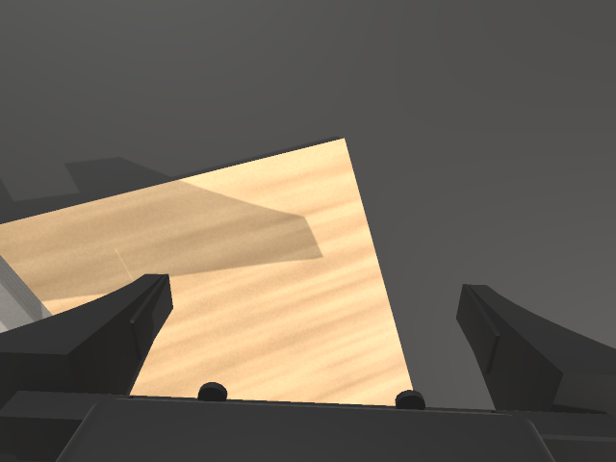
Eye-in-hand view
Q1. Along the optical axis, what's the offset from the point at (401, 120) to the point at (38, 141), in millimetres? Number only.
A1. -28

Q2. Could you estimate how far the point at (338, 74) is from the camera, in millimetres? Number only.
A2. 147

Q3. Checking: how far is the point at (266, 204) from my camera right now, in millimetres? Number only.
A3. 139

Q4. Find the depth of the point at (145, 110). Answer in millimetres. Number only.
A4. 132

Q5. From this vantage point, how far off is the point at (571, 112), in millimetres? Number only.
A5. 171

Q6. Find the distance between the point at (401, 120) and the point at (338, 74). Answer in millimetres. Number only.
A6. 30

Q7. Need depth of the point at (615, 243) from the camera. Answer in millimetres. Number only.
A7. 177

